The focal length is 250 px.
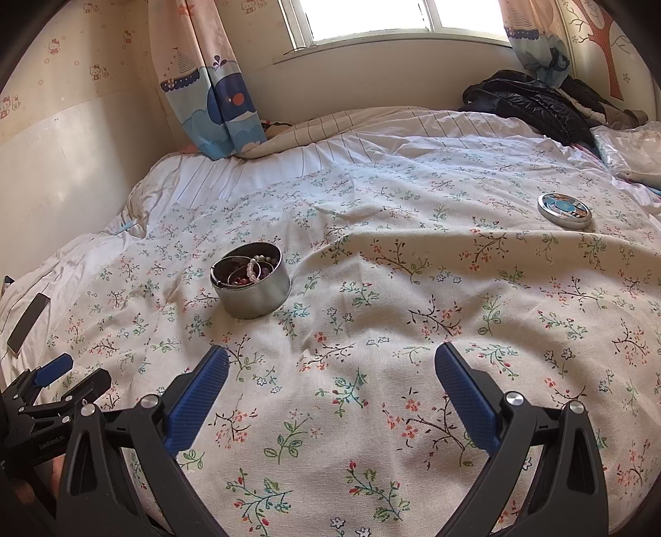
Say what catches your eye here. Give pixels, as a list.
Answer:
- clear plastic bag (632, 157)
- black jacket (533, 103)
- dark phone (28, 316)

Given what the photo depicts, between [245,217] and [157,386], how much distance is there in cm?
39.5

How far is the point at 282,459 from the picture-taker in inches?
5.67

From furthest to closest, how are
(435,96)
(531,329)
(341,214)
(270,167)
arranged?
(435,96)
(270,167)
(341,214)
(531,329)

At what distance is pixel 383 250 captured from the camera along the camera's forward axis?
0.29 meters

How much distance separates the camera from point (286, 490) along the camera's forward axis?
12.4 cm

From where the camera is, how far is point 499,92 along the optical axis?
58.2 cm

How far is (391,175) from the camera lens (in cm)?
46.5

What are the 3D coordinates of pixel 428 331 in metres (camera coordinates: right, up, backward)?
(0.091, -0.051, -0.224)

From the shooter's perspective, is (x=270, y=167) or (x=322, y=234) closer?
(x=322, y=234)

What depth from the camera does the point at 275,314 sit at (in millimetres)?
290

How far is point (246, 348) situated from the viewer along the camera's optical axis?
0.25m

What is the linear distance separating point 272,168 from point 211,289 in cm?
56.7

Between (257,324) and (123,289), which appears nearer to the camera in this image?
(257,324)

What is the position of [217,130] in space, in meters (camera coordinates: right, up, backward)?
(-0.470, 0.603, -0.843)

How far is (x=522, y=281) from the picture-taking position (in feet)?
0.70

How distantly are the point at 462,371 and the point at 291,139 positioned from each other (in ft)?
3.26

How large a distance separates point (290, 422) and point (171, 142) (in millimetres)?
1471
